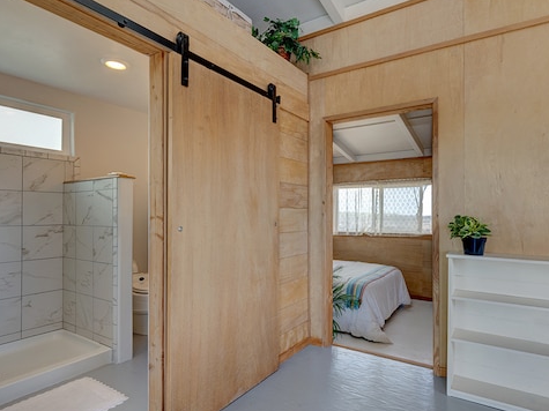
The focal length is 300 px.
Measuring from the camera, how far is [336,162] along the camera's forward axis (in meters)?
5.69

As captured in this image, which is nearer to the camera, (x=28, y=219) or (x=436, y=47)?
(x=436, y=47)

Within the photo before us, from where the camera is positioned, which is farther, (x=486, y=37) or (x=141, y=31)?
(x=486, y=37)

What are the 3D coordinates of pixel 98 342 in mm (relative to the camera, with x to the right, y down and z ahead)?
(-1472, 1178, 2745)

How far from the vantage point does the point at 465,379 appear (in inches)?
73.9

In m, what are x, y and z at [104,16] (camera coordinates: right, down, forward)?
(-0.70, -0.80, 1.39)

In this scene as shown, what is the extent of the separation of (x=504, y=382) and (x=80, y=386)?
9.43 ft

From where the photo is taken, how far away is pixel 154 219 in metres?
1.59

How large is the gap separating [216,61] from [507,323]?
2.51 metres

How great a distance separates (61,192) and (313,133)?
252cm

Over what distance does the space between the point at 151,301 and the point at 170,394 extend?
1.56 feet

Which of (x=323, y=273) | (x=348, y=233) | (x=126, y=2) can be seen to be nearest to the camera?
(x=126, y=2)

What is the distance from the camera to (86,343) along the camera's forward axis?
2.84m

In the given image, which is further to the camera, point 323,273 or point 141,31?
point 323,273

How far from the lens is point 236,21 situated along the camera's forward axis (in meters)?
2.13

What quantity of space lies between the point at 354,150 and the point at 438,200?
10.7ft

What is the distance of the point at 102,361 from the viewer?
254 centimetres

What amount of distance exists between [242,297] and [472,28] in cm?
243

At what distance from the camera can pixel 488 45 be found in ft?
6.18

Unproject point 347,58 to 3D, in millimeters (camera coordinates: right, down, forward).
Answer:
(640, -1258, 2515)

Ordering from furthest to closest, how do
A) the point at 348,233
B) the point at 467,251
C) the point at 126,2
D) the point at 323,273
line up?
the point at 348,233 > the point at 323,273 > the point at 467,251 > the point at 126,2

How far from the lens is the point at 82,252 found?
2.98 meters

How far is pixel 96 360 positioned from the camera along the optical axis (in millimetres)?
2509
